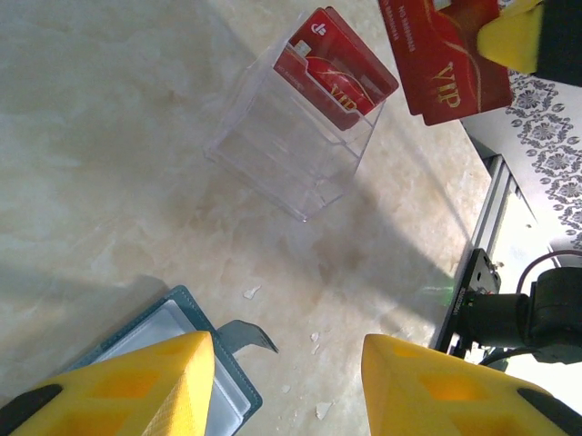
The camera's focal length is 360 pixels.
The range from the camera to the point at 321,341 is 11.9in.
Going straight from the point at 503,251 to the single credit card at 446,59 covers 17.1in.
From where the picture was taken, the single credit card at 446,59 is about 8.8in away.
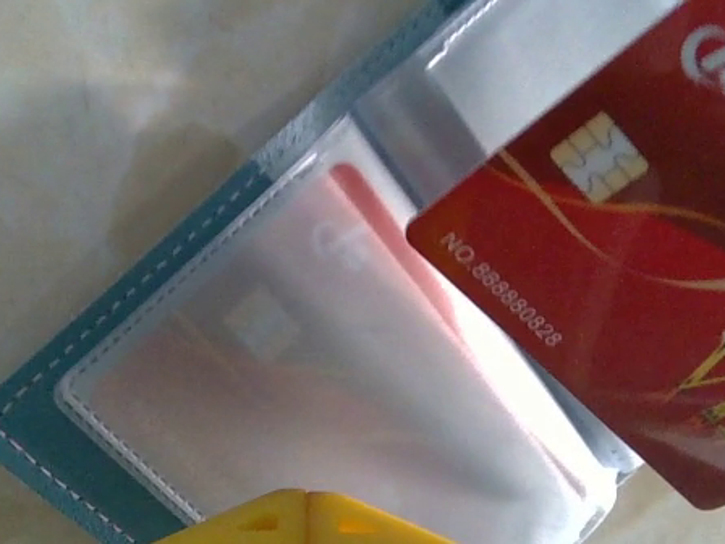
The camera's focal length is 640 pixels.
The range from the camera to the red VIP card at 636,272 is 3.9in.
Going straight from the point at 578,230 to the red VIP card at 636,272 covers 0.5in.
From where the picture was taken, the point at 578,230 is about 3.8in away.
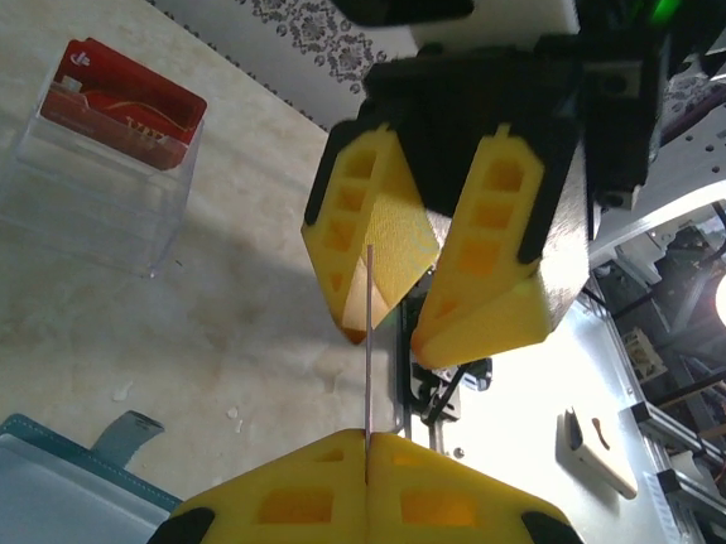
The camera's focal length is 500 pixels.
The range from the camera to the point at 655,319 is 103.0in.
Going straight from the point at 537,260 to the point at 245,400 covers 10.9in.
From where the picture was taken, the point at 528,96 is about 5.2in away.
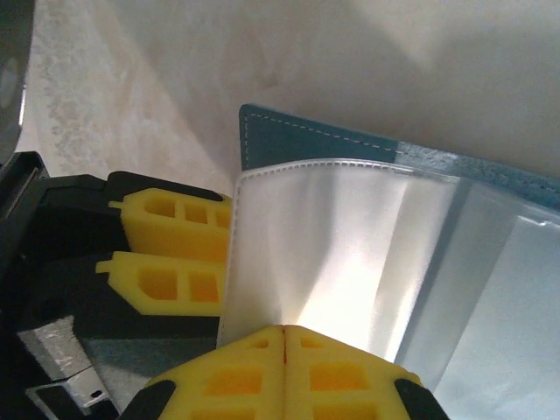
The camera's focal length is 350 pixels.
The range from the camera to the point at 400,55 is 3.6in.
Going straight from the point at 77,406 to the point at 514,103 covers 5.0in.
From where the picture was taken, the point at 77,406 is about 3.5in away.
